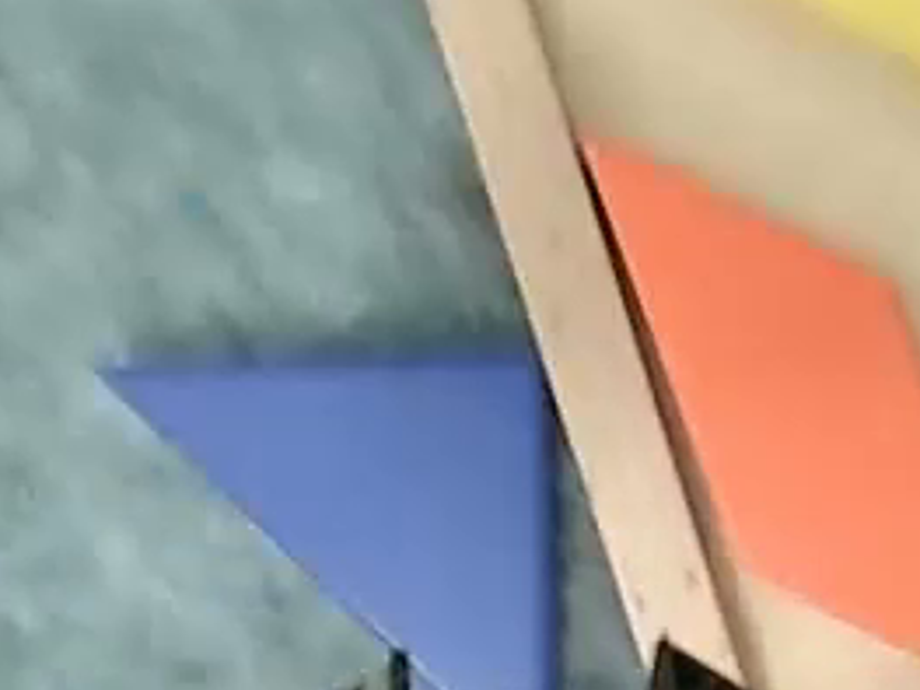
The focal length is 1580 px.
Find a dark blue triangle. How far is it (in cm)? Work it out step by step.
Location: (397, 523)
Opposite edges: (319, 587), (536, 353)
Span in the image = sqrt((536 - 319)^2 + (587 - 353)^2) = 319 px
Real span: about 3.6 cm
Distance = focal length * real span / span in the image = 1580 * 3.6 / 319 = 17.8 cm
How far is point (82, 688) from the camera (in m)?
0.184
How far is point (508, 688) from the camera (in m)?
0.176
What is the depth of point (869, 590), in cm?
17.1
